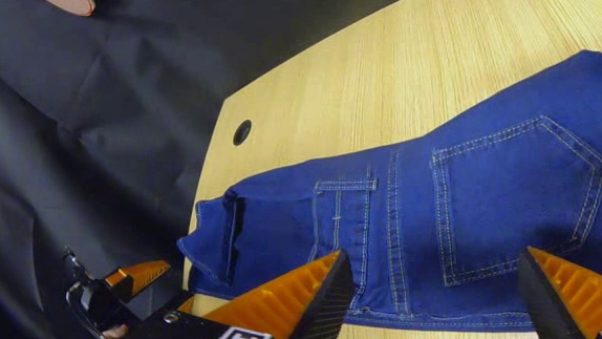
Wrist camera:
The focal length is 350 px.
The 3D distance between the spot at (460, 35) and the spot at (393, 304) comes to 32 cm.
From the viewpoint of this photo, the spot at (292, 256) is 36 cm away.
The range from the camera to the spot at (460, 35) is 31 cm.
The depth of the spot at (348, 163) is 31 cm.
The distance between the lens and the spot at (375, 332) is 26 cm.
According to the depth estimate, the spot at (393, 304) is 22 cm from the camera.
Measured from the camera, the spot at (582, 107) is 15 cm away.
